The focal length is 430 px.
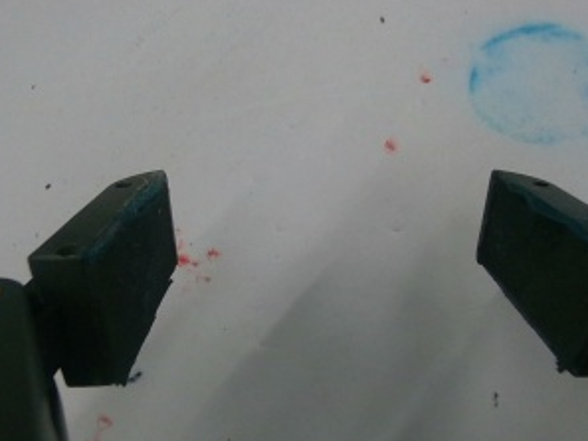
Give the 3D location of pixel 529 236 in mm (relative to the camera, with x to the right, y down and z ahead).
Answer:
(47, 3, 84)

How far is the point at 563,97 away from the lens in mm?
131

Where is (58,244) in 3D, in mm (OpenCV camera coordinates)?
(-40, 4, 74)

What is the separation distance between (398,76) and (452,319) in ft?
0.285

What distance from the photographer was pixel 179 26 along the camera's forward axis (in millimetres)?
197

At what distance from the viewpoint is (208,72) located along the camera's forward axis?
0.178m

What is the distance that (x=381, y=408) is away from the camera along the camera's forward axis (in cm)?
10.7

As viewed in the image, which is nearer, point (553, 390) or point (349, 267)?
point (553, 390)

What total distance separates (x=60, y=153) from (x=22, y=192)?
2.2 centimetres

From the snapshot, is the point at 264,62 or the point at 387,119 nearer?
the point at 387,119

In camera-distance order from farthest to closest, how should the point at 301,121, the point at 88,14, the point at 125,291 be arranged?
the point at 88,14 → the point at 301,121 → the point at 125,291

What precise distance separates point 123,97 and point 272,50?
67mm

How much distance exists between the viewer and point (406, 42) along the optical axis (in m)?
0.158

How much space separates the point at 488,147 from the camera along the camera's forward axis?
131mm

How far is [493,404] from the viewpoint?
0.101 meters

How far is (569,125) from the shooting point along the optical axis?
5.00 inches

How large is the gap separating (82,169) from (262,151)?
7.5 cm

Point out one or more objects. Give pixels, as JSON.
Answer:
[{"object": "smudged blue ring stain", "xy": [547, 84]}]
